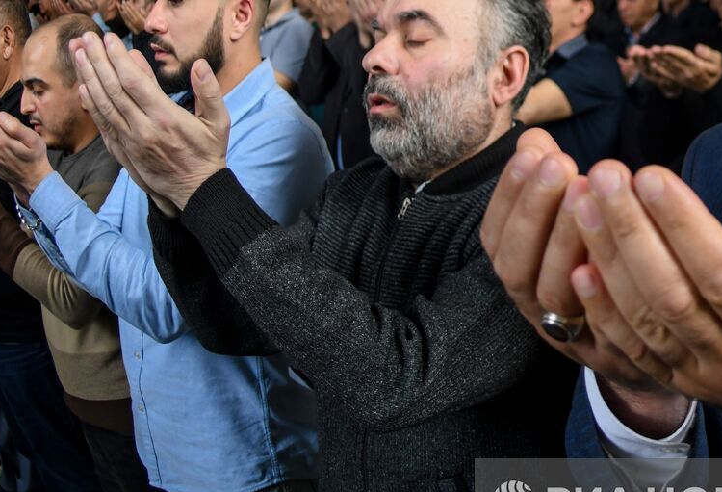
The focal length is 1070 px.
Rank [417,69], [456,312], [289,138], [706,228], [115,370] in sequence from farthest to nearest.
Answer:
[115,370]
[289,138]
[417,69]
[456,312]
[706,228]

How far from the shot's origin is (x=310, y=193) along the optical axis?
2.16 meters

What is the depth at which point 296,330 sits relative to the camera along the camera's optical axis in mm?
1422

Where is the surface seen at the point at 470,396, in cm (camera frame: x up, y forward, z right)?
(-20, 146, 15)

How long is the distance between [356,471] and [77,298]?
1136mm

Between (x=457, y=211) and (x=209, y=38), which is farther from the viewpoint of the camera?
(x=209, y=38)

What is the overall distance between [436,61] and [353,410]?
628 millimetres

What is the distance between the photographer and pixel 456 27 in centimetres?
177

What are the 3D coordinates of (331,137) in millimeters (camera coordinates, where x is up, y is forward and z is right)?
(513, 5053, -135)

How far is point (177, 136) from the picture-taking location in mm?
1523

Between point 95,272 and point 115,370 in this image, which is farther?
point 115,370

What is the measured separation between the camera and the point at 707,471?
3.40 feet

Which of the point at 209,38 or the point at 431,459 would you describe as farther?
the point at 209,38

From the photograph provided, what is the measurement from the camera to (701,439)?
1.02m

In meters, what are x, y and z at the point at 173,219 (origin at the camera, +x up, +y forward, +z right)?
(0.04, 1.65, -0.28)

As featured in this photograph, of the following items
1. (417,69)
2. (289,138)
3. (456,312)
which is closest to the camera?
(456,312)

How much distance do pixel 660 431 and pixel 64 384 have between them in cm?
198

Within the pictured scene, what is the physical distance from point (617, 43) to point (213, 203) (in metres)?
5.16

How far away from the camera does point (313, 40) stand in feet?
17.6

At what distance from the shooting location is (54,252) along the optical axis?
89.4 inches

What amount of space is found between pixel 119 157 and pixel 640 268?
105cm

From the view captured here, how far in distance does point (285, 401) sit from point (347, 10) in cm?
379

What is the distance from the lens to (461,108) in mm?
1754
